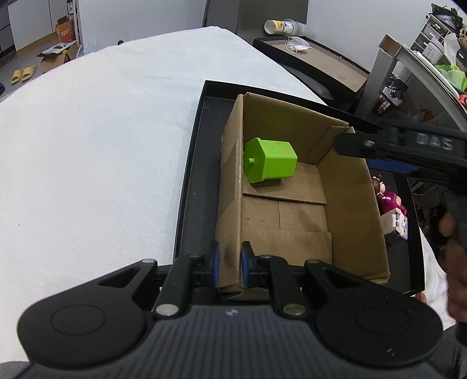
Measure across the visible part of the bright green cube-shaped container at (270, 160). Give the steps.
Physical size ≈ 4.6 cm
Edge pixels: (270, 140), (270, 180)
Size in pixels = 180 - 140 = 40 px
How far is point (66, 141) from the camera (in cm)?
25.5
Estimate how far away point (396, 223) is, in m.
0.259
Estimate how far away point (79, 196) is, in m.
0.223
